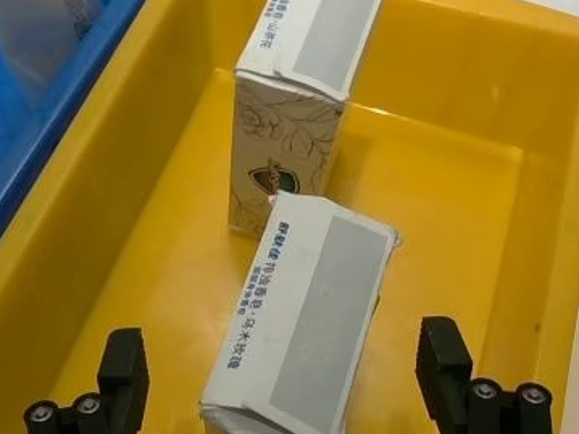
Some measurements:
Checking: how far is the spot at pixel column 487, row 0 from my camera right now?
around 26 centimeters
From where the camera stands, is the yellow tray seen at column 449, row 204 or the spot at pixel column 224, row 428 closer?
the spot at pixel column 224, row 428
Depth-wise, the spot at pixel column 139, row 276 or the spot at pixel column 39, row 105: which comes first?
the spot at pixel column 39, row 105
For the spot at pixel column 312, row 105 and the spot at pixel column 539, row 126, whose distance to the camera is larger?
the spot at pixel column 539, row 126
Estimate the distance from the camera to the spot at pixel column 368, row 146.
around 31 centimeters
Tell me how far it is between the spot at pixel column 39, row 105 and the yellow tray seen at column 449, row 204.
around 18 centimeters
